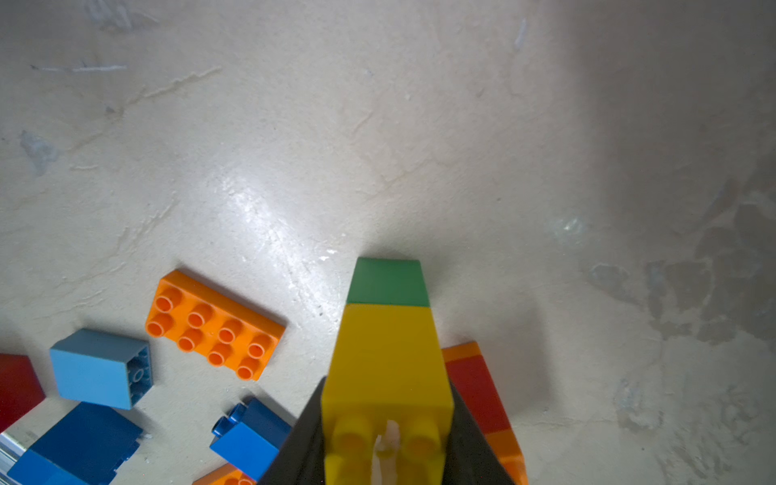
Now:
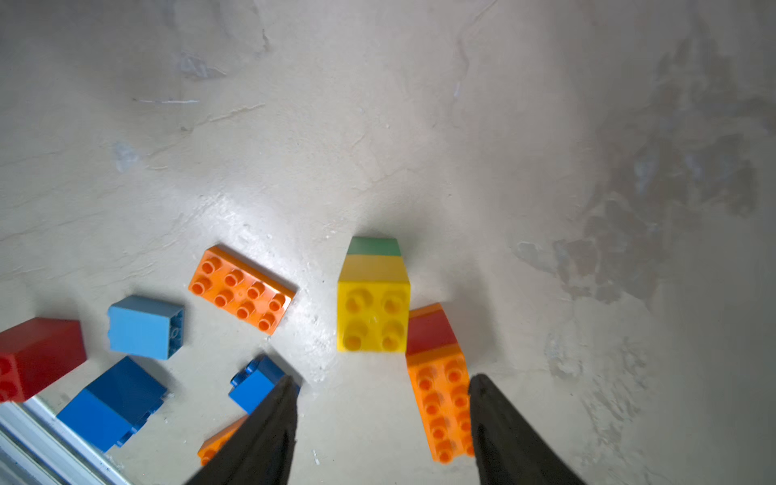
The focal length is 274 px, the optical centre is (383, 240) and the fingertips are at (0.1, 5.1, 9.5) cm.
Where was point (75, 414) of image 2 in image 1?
out of view
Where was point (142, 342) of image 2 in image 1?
[97, 389]
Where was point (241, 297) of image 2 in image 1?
[213, 338]
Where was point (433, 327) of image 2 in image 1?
[471, 388]
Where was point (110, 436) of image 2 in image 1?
out of view
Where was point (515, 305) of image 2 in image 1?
[581, 345]
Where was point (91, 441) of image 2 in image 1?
out of view
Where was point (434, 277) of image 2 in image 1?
[471, 309]
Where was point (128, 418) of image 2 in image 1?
[89, 480]
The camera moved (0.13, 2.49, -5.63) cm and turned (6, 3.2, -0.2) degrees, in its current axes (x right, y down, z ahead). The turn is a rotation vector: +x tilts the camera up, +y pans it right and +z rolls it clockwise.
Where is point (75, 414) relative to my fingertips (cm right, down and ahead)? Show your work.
Match in image 1: out of view, so can't triangulate
Depth by eye ~ 18.0 cm
Right of the camera ~ -20.3 cm
Down from the camera ~ 10.7 cm
From the fingertips = (right, down, depth) - fingertips = (-20.3, 10.7, 18.0) - (0.1, 5.1, 9.5) = (-20.4, 5.6, 8.5) cm
Would the fingertips close on that exact spot? no
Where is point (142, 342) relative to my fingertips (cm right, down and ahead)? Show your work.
Match in image 1: (97, 389)
Lens distortion: small
With the camera's turn undone = (97, 389) rotated by (-6, -3.2, 0.2) degrees = (40, 439)
Shift in x = 40 - 142 = -102 px
Pixels from centre = 40 - 383 = -343 px
Depth = (focal length * move right - pixels from centre * move ahead) / shift = (274 * 0.13 - (-343) * (-5.63)) / (-102) = (35.62 - 1931.09) / (-102) = -1895.47 / (-102) = 18.6 cm
Right of the camera ~ -16.4 cm
Down from the camera ~ 6.5 cm
From the fingertips = (right, down, depth) - fingertips = (-16.4, 6.5, 18.6) - (0.1, 5.1, 9.5) = (-16.5, 1.4, 9.1) cm
Would the fingertips close on that exact spot? no
